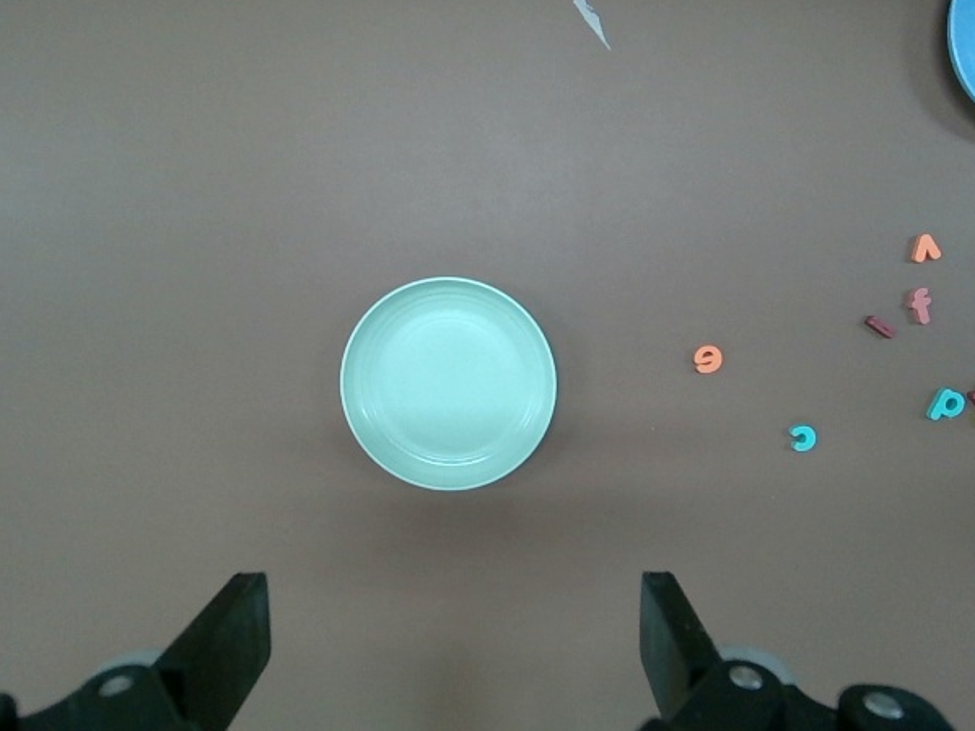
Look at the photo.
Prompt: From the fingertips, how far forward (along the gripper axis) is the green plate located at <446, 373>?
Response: 43.0 cm

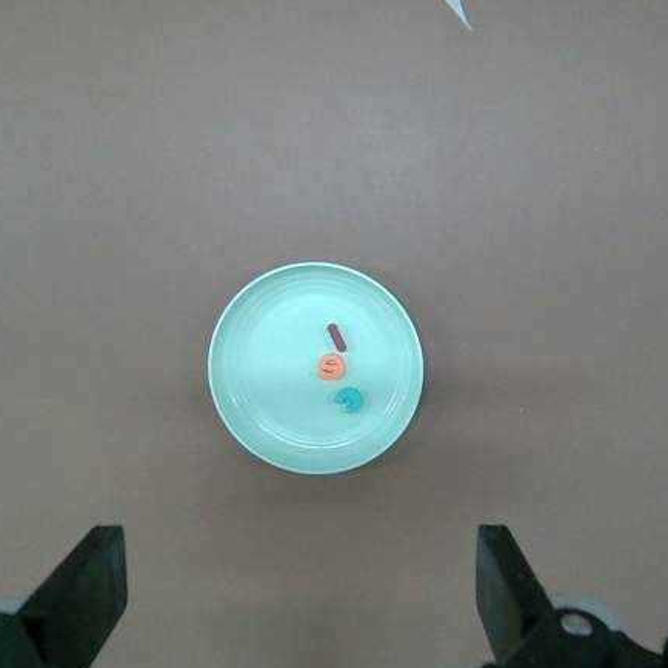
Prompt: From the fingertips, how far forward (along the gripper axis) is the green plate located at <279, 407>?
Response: 40.0 cm

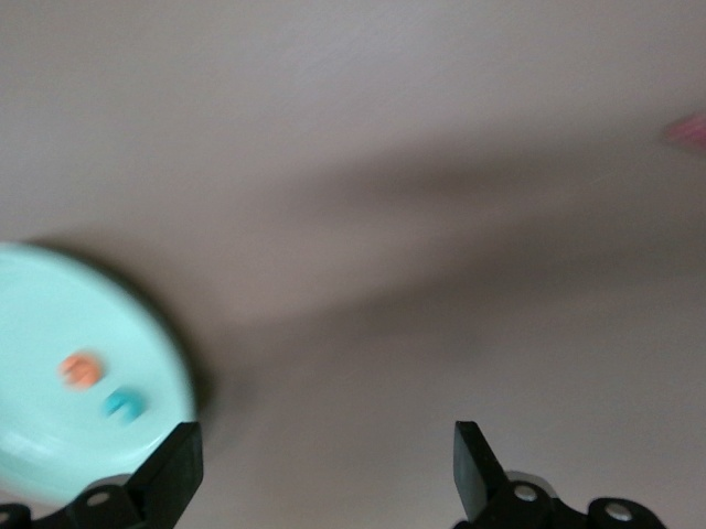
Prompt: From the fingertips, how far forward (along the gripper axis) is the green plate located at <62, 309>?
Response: 11.0 cm

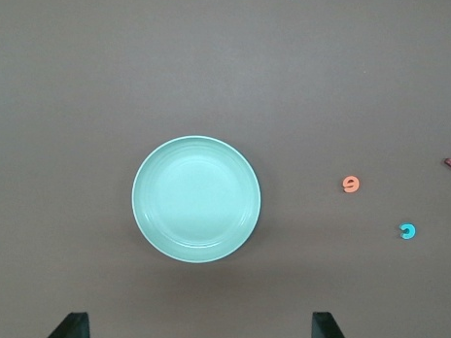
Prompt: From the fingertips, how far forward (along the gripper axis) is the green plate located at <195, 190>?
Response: 43.1 cm

